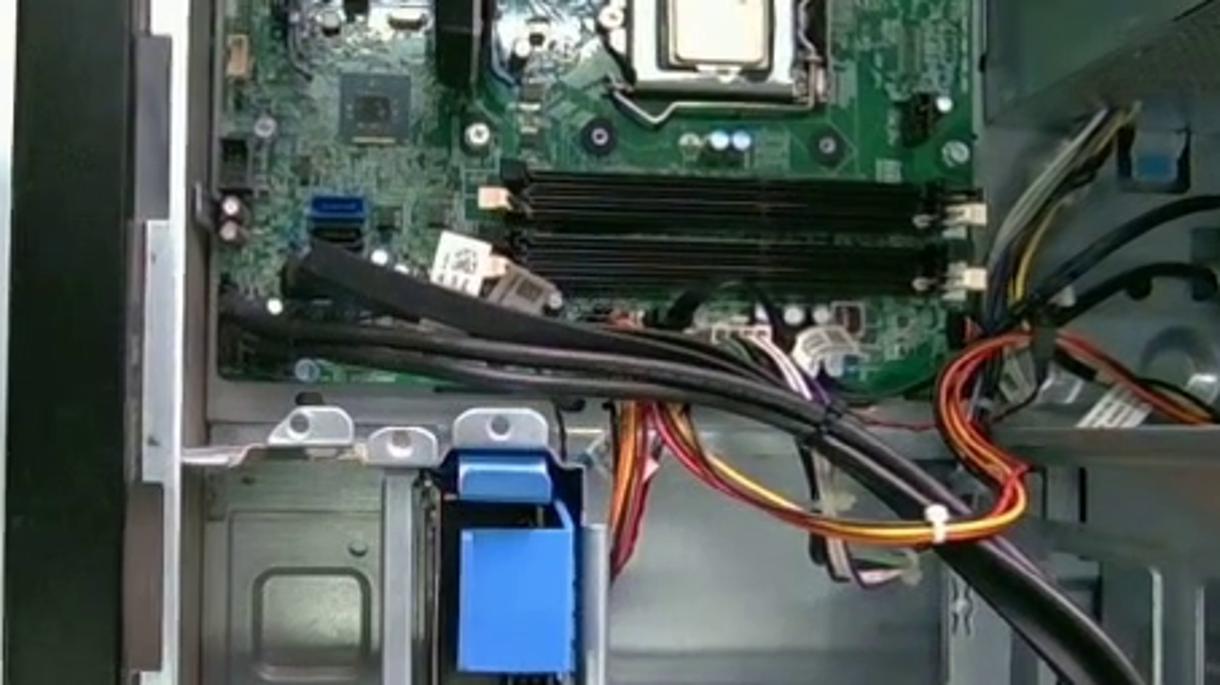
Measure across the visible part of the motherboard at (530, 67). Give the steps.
Actual size ≈ 24.7 cm
Edge pixels: (218, 63), (973, 74)
Apparent size = √((973 - 218)² + (74 - 63)²) = 755 px
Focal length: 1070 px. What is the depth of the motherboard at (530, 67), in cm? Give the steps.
Depth = focal length × actual size / apparent size = 1070 × 24.7 / 755 = 35.0 cm
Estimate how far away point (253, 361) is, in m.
0.326
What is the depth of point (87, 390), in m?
0.173
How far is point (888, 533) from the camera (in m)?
0.260
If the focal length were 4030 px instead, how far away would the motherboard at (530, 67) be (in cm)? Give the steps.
Depth = focal length × actual size / apparent size = 4030 × 24.7 / 755 = 131.8 cm
